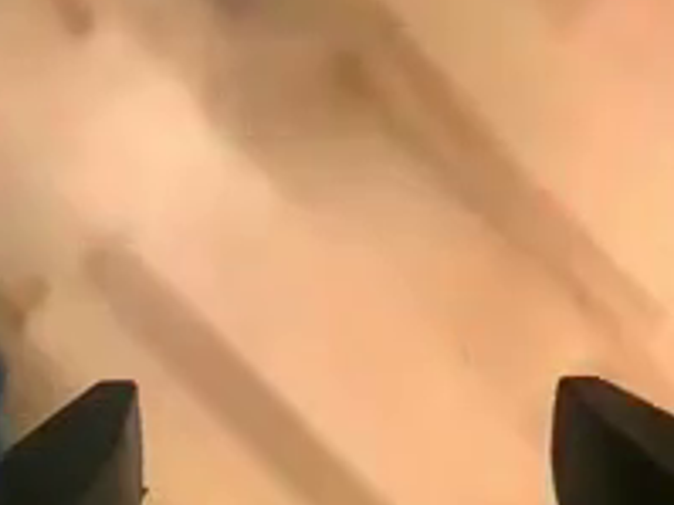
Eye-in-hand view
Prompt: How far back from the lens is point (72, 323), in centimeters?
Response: The camera is 34.4 cm from point (72, 323).

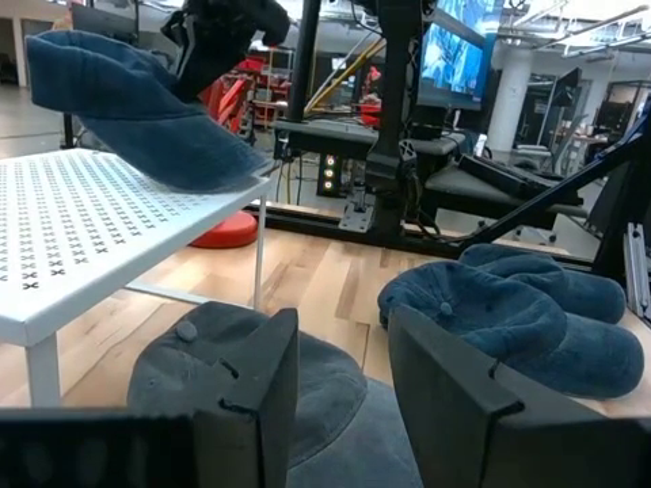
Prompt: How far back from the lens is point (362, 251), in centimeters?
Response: The camera is 70.7 cm from point (362, 251).

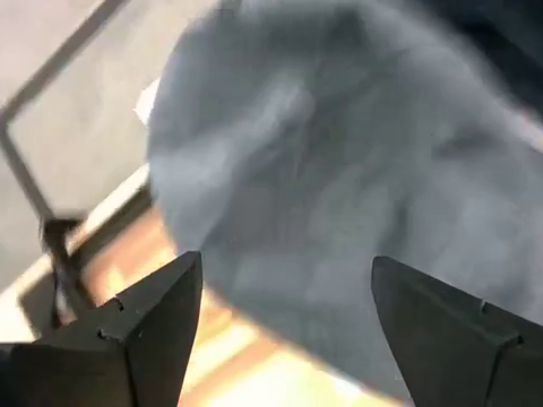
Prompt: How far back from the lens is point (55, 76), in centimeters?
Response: The camera is 138.2 cm from point (55, 76).

